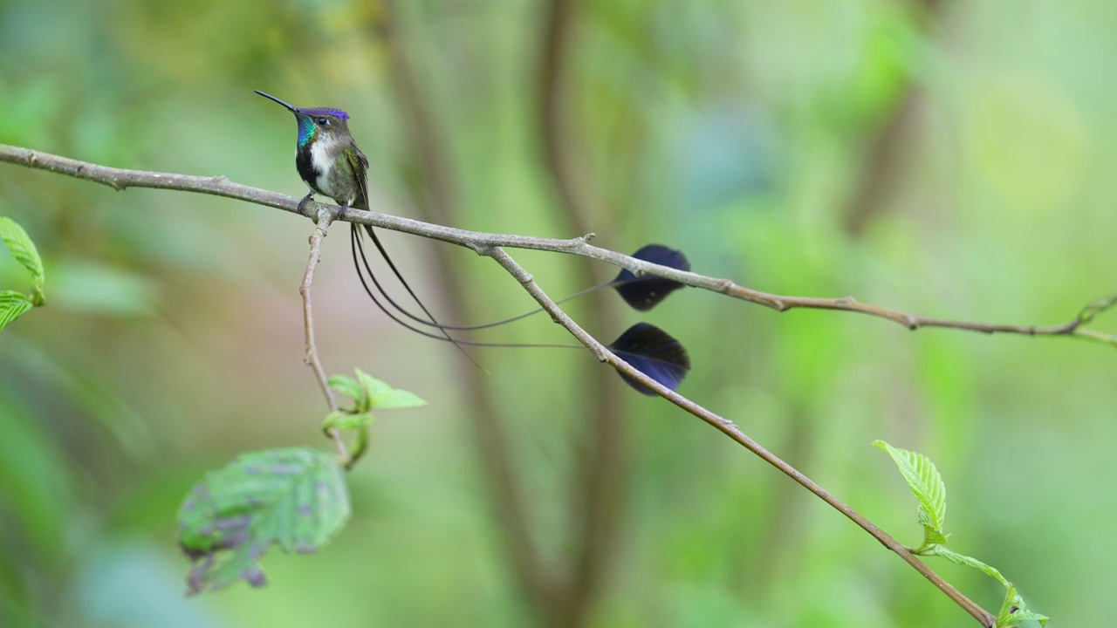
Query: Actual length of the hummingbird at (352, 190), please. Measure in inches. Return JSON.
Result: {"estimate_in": 6.9}
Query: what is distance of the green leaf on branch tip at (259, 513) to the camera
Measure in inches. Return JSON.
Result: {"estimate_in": 19.2}
